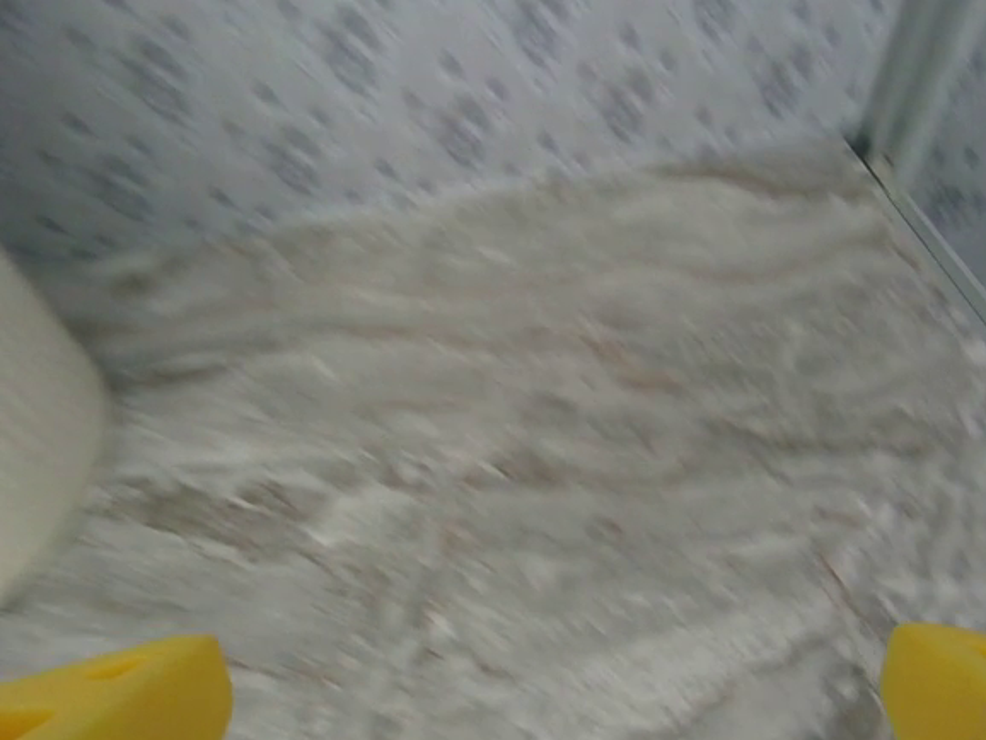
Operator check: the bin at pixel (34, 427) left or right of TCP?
Aligning the TCP with the bin at pixel (34, 427) requires a shift to the left.
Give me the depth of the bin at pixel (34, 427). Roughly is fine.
The camera sees the bin at pixel (34, 427) at a depth of 30 cm.
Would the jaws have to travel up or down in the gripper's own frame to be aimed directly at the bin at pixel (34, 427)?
For pointing at the bin at pixel (34, 427), the required vertical shift in the gripper's own frame is down.
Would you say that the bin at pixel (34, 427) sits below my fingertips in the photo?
No.
